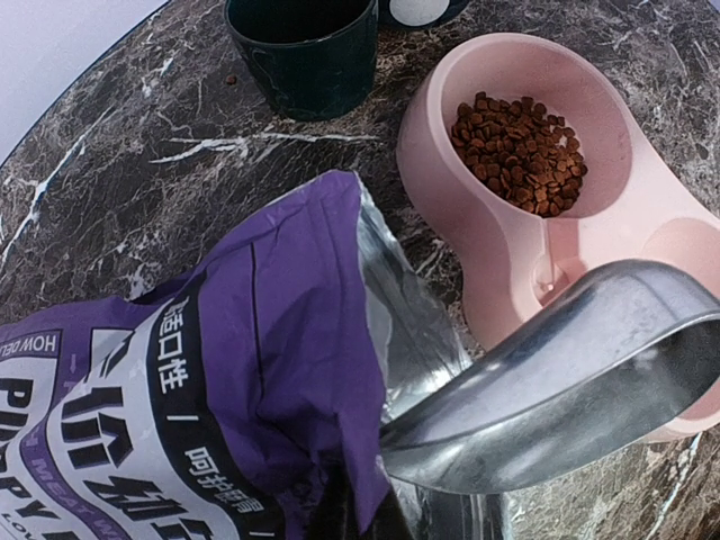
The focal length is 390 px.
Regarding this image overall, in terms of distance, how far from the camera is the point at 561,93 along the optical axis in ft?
0.710

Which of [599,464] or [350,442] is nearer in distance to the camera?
[350,442]

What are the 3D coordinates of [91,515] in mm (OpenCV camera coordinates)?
(-88, 83, 93)

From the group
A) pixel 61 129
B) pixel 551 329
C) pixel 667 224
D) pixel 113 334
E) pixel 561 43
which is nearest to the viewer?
pixel 551 329

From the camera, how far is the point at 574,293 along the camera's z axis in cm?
7.6

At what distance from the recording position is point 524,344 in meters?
0.074

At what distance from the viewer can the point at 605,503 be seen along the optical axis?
0.188m

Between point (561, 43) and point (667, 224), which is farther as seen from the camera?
point (561, 43)

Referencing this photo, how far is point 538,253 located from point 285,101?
176mm

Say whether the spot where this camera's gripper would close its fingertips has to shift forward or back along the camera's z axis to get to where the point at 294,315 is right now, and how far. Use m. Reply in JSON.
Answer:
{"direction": "forward", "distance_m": 0.019}

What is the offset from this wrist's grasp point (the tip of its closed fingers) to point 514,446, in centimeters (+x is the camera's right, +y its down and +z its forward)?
(4.5, -0.3, 0.5)

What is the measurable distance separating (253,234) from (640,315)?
0.382 feet

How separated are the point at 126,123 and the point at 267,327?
269mm

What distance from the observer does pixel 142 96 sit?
0.899 feet

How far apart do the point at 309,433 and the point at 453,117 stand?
0.692 ft

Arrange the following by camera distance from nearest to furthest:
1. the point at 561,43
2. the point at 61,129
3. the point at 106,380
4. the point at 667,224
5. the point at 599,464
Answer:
the point at 106,380
the point at 667,224
the point at 599,464
the point at 561,43
the point at 61,129

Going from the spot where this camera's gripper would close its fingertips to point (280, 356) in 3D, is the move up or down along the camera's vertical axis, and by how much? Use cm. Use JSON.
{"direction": "up", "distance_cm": 3.0}

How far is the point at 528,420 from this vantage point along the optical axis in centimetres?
9.4

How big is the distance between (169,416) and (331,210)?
79 millimetres

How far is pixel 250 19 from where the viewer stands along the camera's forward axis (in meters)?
0.201

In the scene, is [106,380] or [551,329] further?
[106,380]

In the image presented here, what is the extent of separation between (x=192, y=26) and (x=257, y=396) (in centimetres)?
34.0

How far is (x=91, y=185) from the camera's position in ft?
0.860

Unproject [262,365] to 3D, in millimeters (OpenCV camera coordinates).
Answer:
(-25, 26, 105)

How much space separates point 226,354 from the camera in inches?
3.94

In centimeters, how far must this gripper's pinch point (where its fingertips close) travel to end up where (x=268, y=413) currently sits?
2.9

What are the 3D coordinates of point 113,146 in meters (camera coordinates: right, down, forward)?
(-0.197, -0.103, 0.267)
